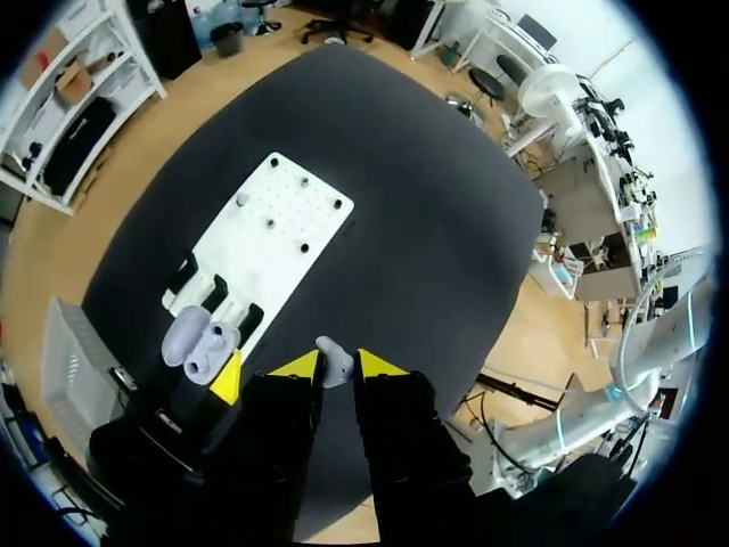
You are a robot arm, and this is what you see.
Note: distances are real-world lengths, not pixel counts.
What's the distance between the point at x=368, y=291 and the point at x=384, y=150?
238 mm
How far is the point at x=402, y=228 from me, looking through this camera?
365 mm
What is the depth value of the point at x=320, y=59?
394 mm
